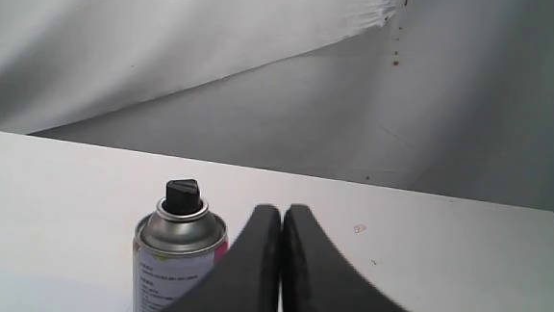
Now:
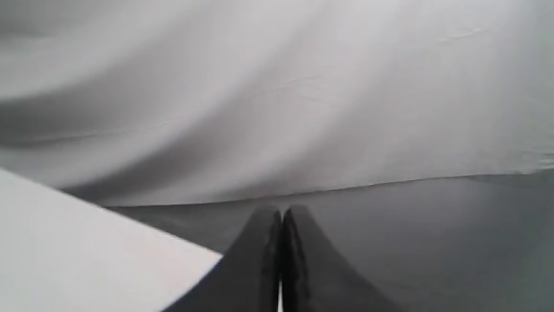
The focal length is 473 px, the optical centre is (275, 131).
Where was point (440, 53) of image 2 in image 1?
out of view
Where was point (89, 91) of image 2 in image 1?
out of view
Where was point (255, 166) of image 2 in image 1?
[111, 75]
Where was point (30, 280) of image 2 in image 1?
out of view
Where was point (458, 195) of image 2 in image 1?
[302, 71]
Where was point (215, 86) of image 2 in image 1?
out of view
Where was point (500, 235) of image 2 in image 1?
[341, 101]
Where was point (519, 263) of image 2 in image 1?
[359, 123]
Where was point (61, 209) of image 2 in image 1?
out of view
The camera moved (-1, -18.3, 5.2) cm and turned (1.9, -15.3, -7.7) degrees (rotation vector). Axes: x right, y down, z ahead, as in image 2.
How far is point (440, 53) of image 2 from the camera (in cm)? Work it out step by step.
In image 1: out of view, so can't triangulate
Estimated depth ≈ 81.6 cm
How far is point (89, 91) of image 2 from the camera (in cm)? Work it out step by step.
In image 1: out of view, so can't triangulate
Estimated depth ≈ 109.4 cm
